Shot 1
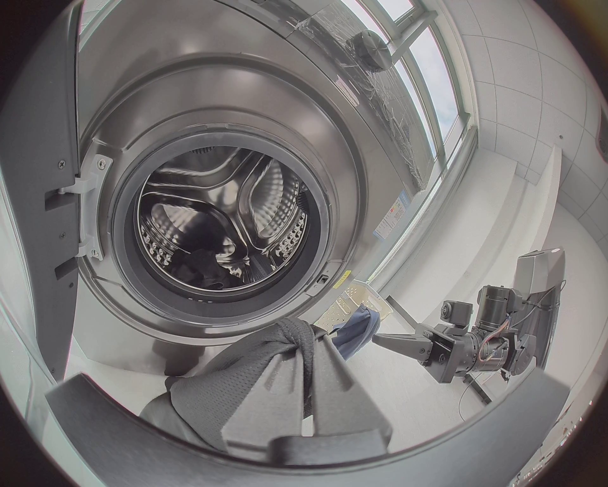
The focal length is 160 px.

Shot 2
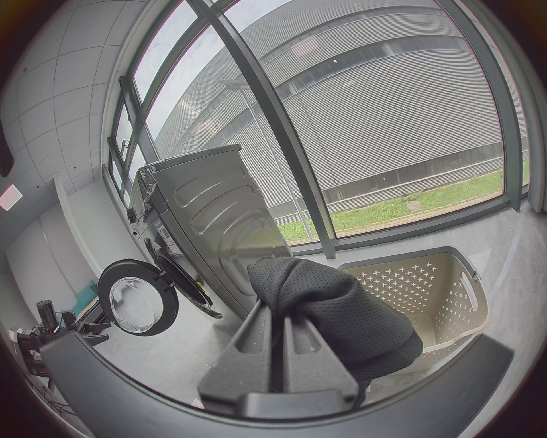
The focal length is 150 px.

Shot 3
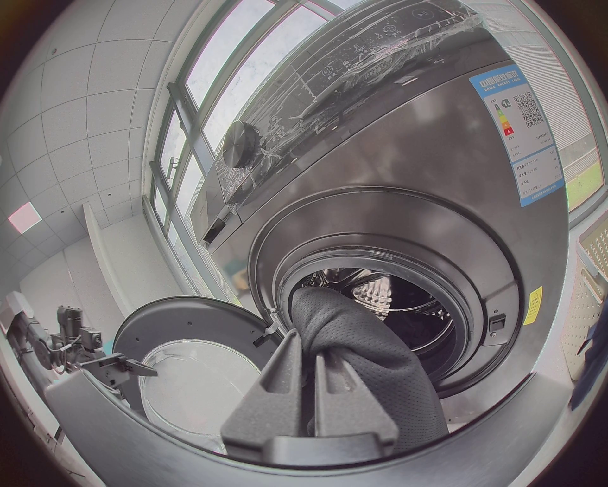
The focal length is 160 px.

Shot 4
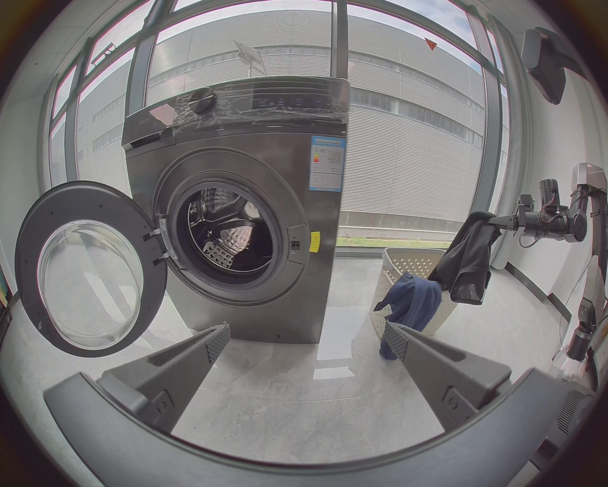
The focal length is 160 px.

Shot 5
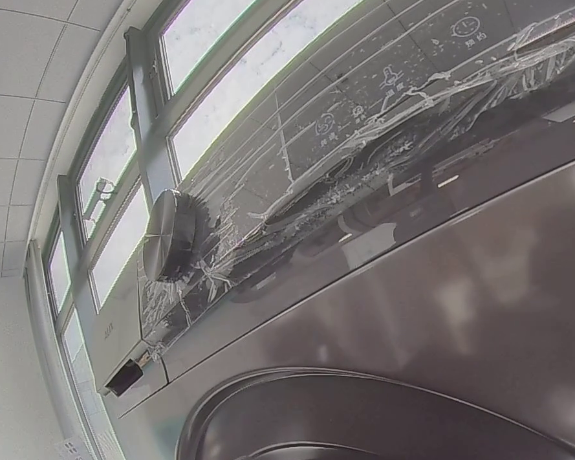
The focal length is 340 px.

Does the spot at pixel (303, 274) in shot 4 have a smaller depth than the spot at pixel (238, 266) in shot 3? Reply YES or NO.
NO
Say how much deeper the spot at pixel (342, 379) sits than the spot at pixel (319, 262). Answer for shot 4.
7.1 centimeters
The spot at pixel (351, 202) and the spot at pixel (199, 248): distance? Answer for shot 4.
101.8 centimeters
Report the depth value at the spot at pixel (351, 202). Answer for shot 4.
116.5 centimeters
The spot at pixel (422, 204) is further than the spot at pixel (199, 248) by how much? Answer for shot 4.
68.2 centimeters
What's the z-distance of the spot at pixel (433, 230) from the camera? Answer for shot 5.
11.7 centimeters
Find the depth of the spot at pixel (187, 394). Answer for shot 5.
24.0 centimeters
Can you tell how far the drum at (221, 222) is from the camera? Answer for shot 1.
47.7 centimeters
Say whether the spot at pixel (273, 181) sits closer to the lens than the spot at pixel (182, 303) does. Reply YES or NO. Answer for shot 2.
YES
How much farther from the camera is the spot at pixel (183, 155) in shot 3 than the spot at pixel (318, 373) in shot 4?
101.3 centimeters
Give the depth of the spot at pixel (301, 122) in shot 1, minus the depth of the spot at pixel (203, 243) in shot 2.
-20.6 centimeters
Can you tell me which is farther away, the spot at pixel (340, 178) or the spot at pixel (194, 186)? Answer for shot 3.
the spot at pixel (194, 186)
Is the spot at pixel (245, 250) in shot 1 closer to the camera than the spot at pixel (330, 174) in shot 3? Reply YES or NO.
NO
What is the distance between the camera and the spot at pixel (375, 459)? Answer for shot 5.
13.9 centimeters
